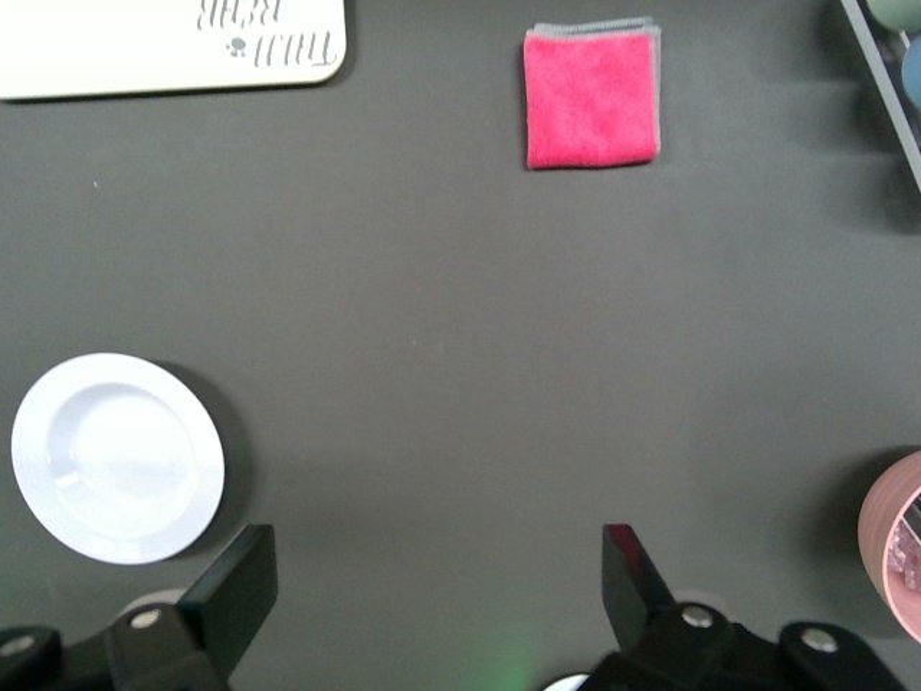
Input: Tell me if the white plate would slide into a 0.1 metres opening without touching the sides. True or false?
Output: false
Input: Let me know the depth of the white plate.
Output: The white plate sits 0.581 metres from the camera.
